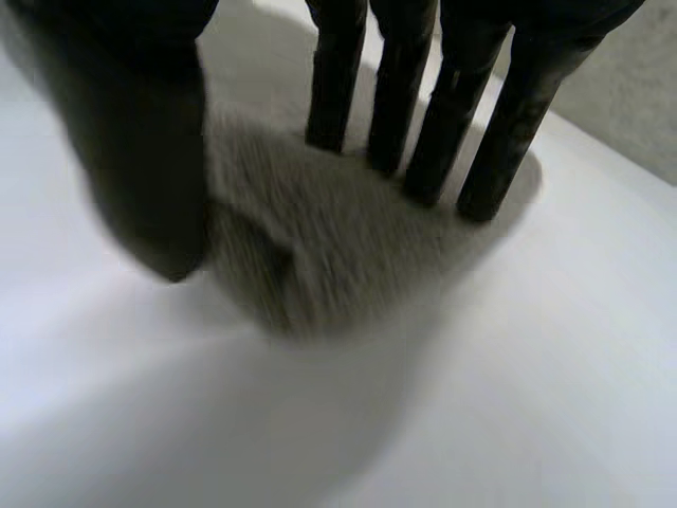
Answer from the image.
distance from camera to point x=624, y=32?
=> 20.7 in
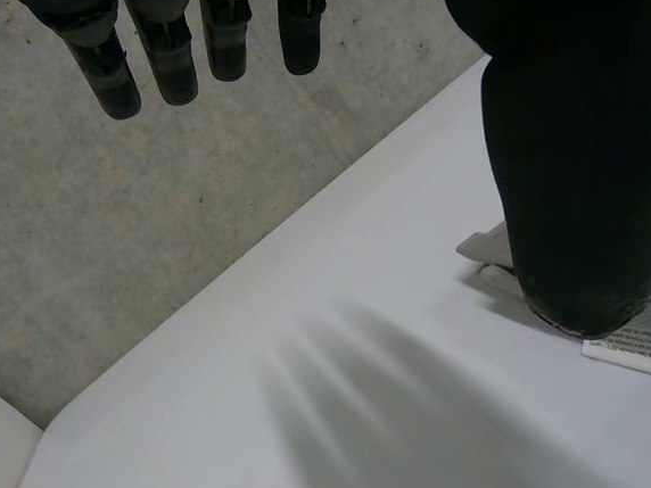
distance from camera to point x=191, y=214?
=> 24.4 in
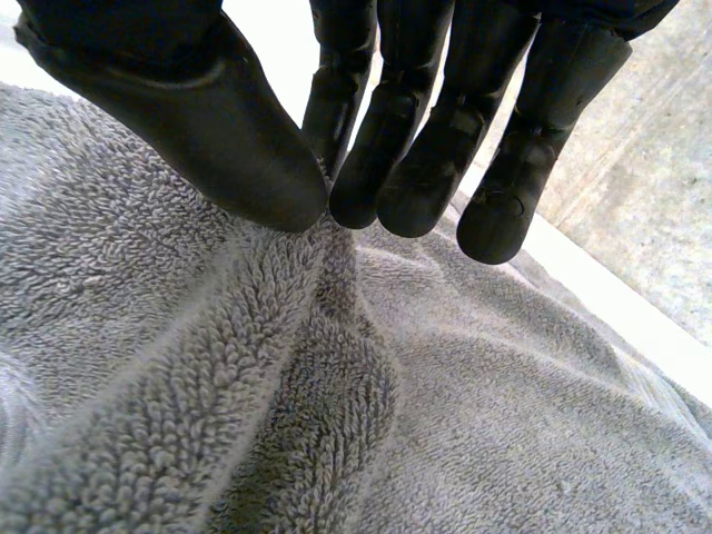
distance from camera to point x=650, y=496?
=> 8.8 in
